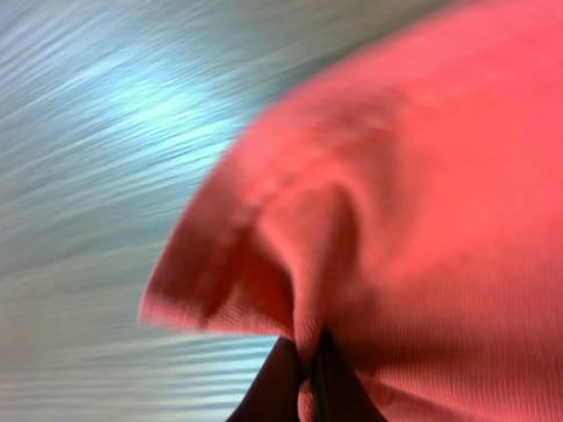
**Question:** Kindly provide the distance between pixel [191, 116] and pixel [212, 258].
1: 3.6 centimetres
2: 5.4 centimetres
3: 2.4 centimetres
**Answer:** 1

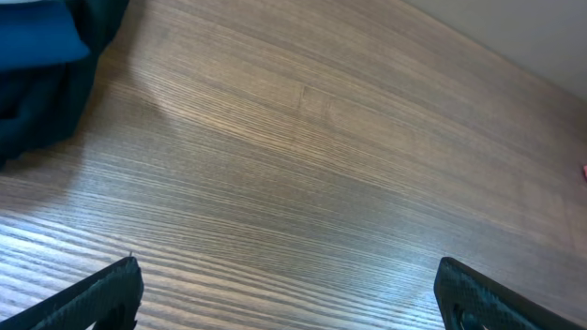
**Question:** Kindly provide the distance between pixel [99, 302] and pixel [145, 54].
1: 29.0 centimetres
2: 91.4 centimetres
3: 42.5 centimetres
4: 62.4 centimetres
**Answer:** 1

